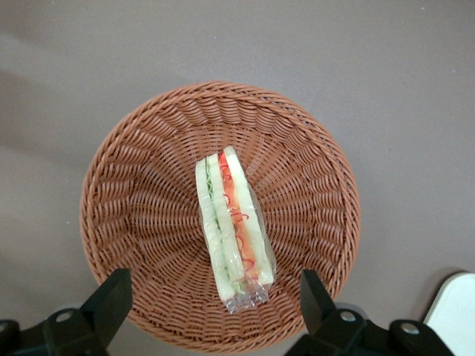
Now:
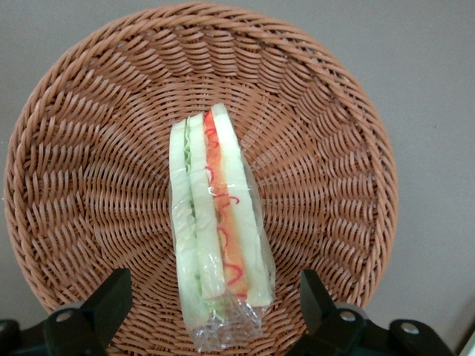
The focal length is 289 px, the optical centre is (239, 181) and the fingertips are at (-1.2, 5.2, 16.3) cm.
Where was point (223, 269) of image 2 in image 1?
[242, 262]
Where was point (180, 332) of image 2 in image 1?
[208, 315]
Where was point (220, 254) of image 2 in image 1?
[239, 252]
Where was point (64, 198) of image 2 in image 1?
[118, 220]
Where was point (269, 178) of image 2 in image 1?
[268, 196]
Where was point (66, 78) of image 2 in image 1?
[122, 138]
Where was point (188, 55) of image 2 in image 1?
[204, 113]
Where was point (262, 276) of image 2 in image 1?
[267, 265]
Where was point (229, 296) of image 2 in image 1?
[247, 278]
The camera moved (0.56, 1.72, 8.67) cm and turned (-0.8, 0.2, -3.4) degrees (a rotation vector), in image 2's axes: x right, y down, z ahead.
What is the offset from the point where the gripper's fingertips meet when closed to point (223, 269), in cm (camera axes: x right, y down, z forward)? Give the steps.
Match in image 1: (242, 262)
Lens distortion: small
Without the rotation = (242, 262) rotated by (0.8, -0.2, 3.4) degrees = (236, 258)
Shift in x = 236 - 223 = 13 px
Pixels from centre = 236 - 239 = -3 px
Depth = (focal length · move right - pixels from centre · move ahead) / shift = (289 · 0.56 - (-3) · 8.67) / 13 = (161.84 - (-26.01)) / 13 = 187.85 / 13 = 14.4 cm
Right of the camera = (x - centre x) · depth / focal length = (223 - 239) · 14.4 / 289 = -0.8 cm
Down from the camera = (y - centre y) · depth / focal length = (269 - 181) · 14.4 / 289 = 4.4 cm
From the fingertips = (right, down, depth) - fingertips = (-0.8, 4.4, 14.4) - (-1.2, 5.2, 16.3) = (0.4, -0.8, -1.9) cm
Would closing now pinch that exact spot? maybe
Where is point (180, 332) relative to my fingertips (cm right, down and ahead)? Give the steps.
Match in image 1: (208, 315)
Lens distortion: small
Without the rotation = (208, 315) rotated by (0.8, -0.2, 3.4) degrees = (199, 308)
Shift in y = 308 - 332 = -24 px
Pixels from centre = 308 - 181 = 127 px
Depth = (focal length · move down - pixels from centre · move ahead) / shift = (289 · 1.72 - 127 · 8.67) / (-24) = (497.08 - 1101.09) / (-24) = -604.01 / (-24) = 25.2 cm
Right of the camera = (x - centre x) · depth / focal length = (180 - 239) · 25.2 / 289 = -5.1 cm
Down from the camera = (y - centre y) · depth / focal length = (332 - 181) · 25.2 / 289 = 13.2 cm
From the fingertips = (right, down, depth) - fingertips = (-5.1, 13.2, 25.2) - (-1.2, 5.2, 16.3) = (-3.9, 8.0, 8.9) cm
Would closing now pinch that exact spot? no
